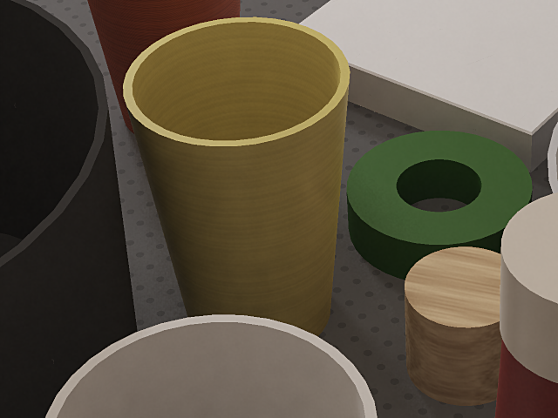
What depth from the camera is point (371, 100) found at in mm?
687

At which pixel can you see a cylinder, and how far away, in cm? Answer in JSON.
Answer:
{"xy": [454, 325], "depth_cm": 53.4}

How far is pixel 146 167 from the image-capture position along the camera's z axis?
0.539 m

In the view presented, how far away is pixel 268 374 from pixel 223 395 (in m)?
0.016

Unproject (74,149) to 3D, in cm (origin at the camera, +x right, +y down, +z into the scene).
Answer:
(-7.1, -2.1, 57.5)

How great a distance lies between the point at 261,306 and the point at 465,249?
0.237 ft

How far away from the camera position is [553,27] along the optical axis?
0.695m

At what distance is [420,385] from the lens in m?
0.560

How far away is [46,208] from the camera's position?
61.3cm

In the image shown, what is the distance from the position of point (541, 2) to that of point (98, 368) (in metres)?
0.338

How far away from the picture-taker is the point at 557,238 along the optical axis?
0.265 meters

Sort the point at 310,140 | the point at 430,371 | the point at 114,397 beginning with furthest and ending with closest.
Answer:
1. the point at 430,371
2. the point at 310,140
3. the point at 114,397

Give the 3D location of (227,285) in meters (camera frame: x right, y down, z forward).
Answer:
(-0.017, 0.026, 0.552)

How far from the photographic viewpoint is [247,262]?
1.781 ft

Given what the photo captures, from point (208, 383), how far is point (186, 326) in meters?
0.021

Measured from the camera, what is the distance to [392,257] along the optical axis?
603 mm

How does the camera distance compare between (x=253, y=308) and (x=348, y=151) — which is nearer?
(x=253, y=308)

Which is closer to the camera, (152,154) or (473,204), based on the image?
(152,154)

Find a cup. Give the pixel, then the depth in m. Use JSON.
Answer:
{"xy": [251, 192], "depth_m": 0.520}
